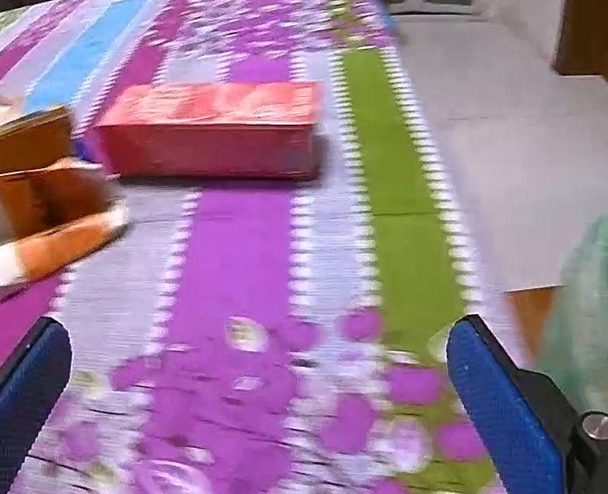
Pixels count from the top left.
Query: Estimate, in the real 3D scene, the distance from the spot at (152, 182) to the spot at (196, 12). Roughly is fine.
Result: roughly 33 centimetres
Query: Determine the distance from the spot at (331, 294) to the spot at (509, 381). Roughly is fine.
Result: Straight line: 14 centimetres.
Query: If I'm looking through this camera, how far away is the spot at (509, 381)? Roughly is fine.
Result: Looks like 9 centimetres.
Query: Guess how far the spot at (315, 93) is from the lens. Roughly is fine.
Result: Around 29 centimetres.
Query: Do you think the spot at (152, 182) or the spot at (64, 181) is closer to the camera?
Result: The spot at (64, 181).
